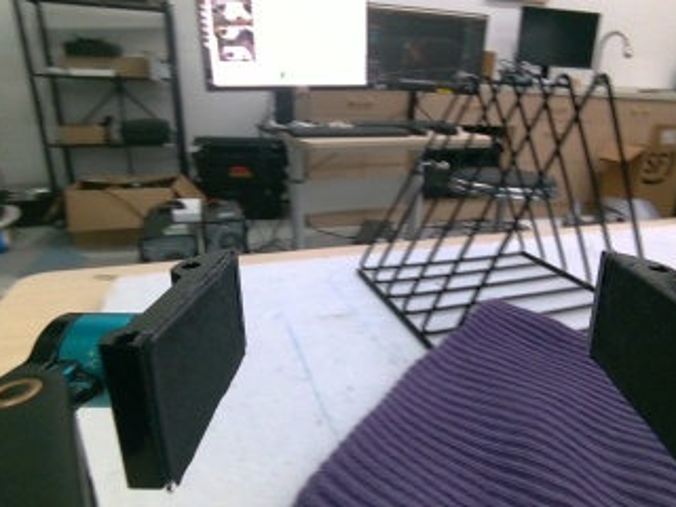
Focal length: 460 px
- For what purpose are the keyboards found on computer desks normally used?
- A keyboard is normally used for typing text and entering commands into a computer.
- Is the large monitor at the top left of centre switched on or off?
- The monitor is switched on, as its screen is brightly lit.
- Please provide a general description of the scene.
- The view shows a tabletop with a white surface, on which a purple ribbed fabric and a black wire rack rest between the dark jaws of a gripper. Behind it is a workspace with monitors on a desk, cardboard boxes, a black case and a metal shelving unit.
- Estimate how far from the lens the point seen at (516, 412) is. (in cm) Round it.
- Roughly 21 cm.
